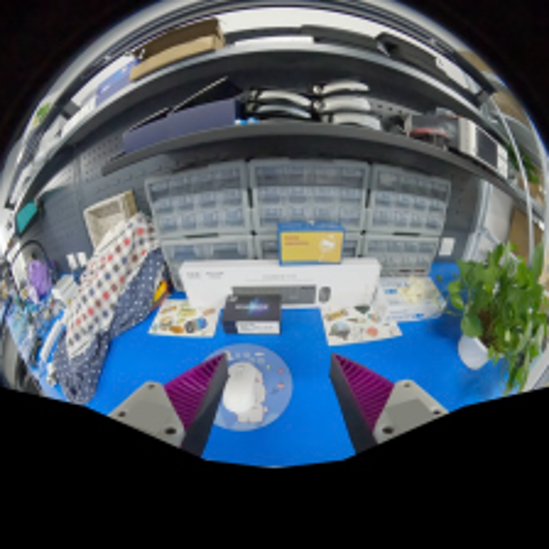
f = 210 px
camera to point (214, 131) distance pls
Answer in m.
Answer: Approximately 0.272 m.
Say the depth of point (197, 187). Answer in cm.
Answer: Approximately 47.1 cm.
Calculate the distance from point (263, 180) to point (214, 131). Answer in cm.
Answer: Approximately 19.8 cm.
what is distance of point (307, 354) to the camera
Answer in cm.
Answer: Approximately 46.5 cm.
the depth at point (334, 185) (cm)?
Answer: Approximately 45.6 cm.
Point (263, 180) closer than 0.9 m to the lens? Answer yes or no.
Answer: Yes.
